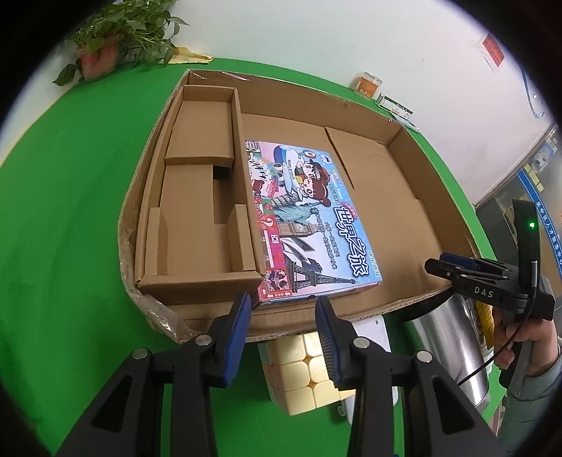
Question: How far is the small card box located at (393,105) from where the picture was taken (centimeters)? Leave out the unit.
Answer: 66.5

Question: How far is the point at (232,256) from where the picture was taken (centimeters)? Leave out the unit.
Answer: 15.1

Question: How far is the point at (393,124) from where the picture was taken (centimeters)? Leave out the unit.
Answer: 36.4

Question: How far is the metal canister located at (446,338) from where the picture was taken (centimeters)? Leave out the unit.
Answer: 15.6

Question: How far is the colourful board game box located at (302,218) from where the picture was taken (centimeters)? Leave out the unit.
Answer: 20.1

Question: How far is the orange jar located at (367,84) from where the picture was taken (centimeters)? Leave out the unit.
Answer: 62.5

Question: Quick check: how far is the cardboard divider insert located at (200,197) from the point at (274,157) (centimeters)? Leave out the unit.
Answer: 10.0

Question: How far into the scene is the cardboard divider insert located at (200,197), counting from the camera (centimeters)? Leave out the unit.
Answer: 17.6

